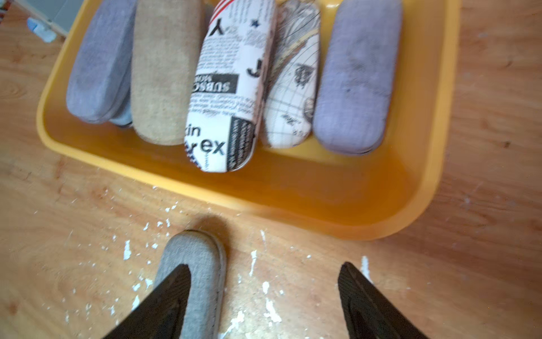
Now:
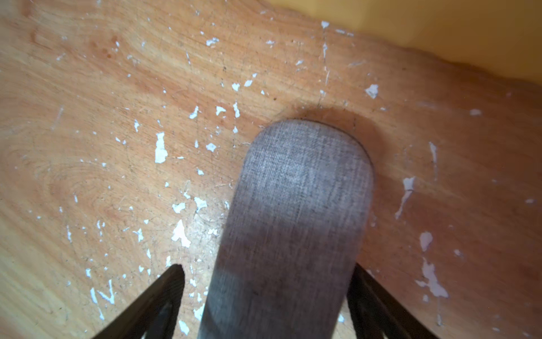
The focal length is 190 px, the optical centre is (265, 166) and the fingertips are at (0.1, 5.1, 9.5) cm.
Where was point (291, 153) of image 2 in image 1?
[178, 252]
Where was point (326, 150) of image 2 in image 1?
[192, 249]
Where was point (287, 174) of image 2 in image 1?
[175, 263]
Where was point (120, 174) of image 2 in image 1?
[103, 269]
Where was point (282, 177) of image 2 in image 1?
[173, 265]
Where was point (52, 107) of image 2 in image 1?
[66, 231]
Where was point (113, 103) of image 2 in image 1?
[102, 225]
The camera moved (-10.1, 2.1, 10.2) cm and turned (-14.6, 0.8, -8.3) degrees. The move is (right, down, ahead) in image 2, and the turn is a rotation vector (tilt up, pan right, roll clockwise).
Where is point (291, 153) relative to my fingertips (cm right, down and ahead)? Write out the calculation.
In image 1: (178, 252)
Lens distortion: small
With the camera's turn undone = (178, 252) rotated by (14.6, -0.8, 8.3) degrees = (173, 187)
Disparity in x = 173 − 291 = -118 px
Pixels from centre = 173 − 265 = -92 px
Depth = (focal length × move right − pixels from centre × move ahead) / disparity = (190 × (-10.1) − (-92) × 10.2) / (-118) = (-1919 − (-938.4)) / (-118) = -980.6 / (-118) = 8.3 cm
Right of the camera = (x − centre x) × depth / focal length = (291 − 265) × 8.3 / 190 = 1.1 cm
Down from the camera = (y − centre y) × depth / focal length = (153 − 166) × 8.3 / 190 = -0.6 cm
Offset = (right, down, depth) − fingertips = (1.1, -0.6, 8.3) − (0.1, 5.1, 9.5) = (1.0, -5.7, -1.2) cm
Is that point where the fingertips would close? no
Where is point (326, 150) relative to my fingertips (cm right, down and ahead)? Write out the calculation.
In image 1: (192, 249)
Lens distortion: small
With the camera's turn undone = (192, 249) rotated by (14.6, -0.8, 8.3) degrees = (187, 186)
Disparity in x = 187 − 326 = -139 px
Pixels from centre = 187 − 265 = -78 px
Depth = (focal length × move right − pixels from centre × move ahead) / disparity = (190 × (-10.1) − (-78) × 10.2) / (-139) = (-1919 − (-795.6)) / (-139) = -1123.4 / (-139) = 8.1 cm
Right of the camera = (x − centre x) × depth / focal length = (326 − 265) × 8.1 / 190 = 2.6 cm
Down from the camera = (y − centre y) × depth / focal length = (150 − 166) × 8.1 / 190 = -0.7 cm
Offset = (right, down, depth) − fingertips = (2.6, -0.7, 8.1) − (0.1, 5.1, 9.5) = (2.5, -5.8, -1.4) cm
Is that point where the fingertips would close? no
